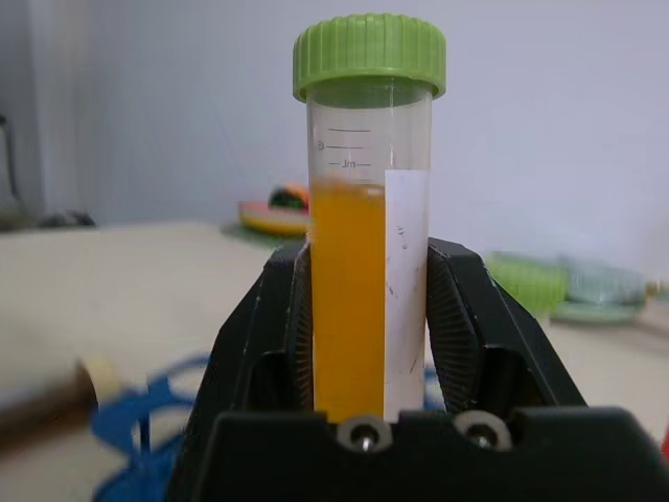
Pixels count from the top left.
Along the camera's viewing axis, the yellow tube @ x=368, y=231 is 3.4 in out.
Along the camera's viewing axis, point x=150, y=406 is 6.5 in out.
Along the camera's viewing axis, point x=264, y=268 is 3.4 in out.
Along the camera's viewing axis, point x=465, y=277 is 3.1 in out.
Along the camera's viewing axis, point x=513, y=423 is 2.4 in out.
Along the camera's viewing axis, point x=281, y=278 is 3.2 in out.
